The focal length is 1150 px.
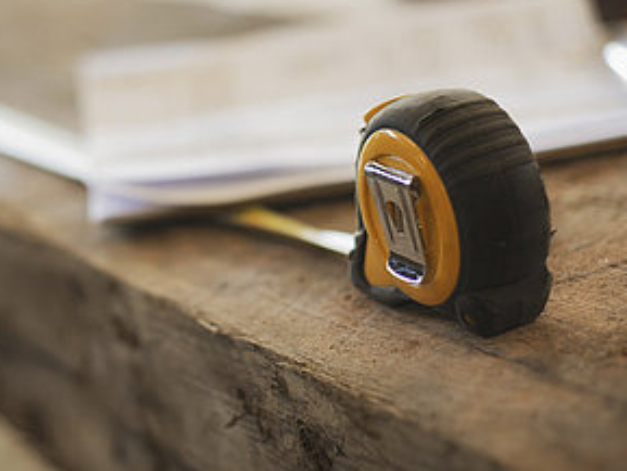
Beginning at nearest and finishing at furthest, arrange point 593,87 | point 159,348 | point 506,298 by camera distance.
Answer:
point 506,298 < point 159,348 < point 593,87

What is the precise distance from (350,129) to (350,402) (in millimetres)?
274

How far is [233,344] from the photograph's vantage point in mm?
528

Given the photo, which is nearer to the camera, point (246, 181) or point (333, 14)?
point (246, 181)

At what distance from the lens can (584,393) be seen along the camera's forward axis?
437 mm

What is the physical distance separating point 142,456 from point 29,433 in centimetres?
20

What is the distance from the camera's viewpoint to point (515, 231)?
463 millimetres

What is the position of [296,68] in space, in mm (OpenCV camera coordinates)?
(-12, -115, 793)

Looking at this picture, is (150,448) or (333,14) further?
(333,14)

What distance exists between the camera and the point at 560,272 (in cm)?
54

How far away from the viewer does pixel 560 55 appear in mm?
743

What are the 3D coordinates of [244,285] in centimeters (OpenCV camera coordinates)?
(-3, 2, 57)

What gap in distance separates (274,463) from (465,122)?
0.60 ft

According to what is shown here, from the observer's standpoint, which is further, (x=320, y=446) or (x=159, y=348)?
(x=159, y=348)

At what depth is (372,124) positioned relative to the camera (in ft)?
1.63

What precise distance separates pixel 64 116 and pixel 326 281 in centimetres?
38

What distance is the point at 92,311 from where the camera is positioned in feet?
2.12

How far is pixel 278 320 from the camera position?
534 millimetres

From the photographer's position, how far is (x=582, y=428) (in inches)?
16.4

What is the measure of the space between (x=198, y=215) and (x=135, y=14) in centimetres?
53

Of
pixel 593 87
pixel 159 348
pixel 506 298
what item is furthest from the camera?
pixel 593 87

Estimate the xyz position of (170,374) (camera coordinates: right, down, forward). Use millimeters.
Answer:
(-73, 71, 590)

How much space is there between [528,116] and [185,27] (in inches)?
18.7
